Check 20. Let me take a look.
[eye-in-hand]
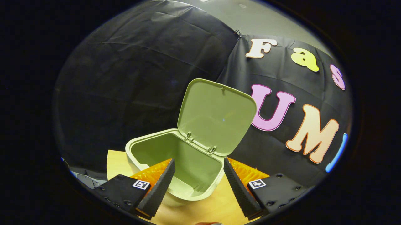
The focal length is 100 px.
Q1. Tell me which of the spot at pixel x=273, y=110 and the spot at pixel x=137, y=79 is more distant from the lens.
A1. The spot at pixel x=137, y=79.

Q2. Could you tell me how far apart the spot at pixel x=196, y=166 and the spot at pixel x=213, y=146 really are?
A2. Around 103mm.

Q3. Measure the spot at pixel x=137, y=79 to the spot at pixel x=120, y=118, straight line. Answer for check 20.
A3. Around 360mm.

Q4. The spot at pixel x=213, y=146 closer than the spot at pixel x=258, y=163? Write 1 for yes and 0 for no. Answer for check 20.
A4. 1

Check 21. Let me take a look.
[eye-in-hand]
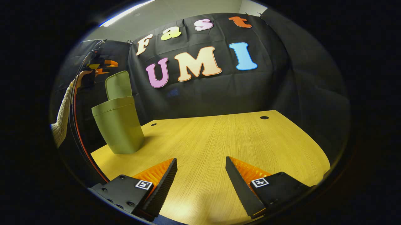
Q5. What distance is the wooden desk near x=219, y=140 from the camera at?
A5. Around 395mm.

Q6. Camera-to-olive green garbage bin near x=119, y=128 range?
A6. Around 344mm.

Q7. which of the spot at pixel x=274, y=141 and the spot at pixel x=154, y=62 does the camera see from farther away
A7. The spot at pixel x=154, y=62.

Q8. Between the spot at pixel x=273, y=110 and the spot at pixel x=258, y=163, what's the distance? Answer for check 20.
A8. Around 354mm.

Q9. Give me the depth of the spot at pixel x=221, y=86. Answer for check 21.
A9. Around 662mm.

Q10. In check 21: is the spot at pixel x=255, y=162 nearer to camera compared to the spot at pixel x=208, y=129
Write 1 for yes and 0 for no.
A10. 1

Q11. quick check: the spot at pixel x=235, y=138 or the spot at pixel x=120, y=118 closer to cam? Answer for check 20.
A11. The spot at pixel x=235, y=138.

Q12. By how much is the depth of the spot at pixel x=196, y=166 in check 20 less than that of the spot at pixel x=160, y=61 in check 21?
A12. 424mm.

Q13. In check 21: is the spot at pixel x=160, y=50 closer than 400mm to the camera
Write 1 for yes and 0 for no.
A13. 0

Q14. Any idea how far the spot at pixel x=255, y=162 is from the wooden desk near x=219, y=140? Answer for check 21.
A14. Around 184mm.

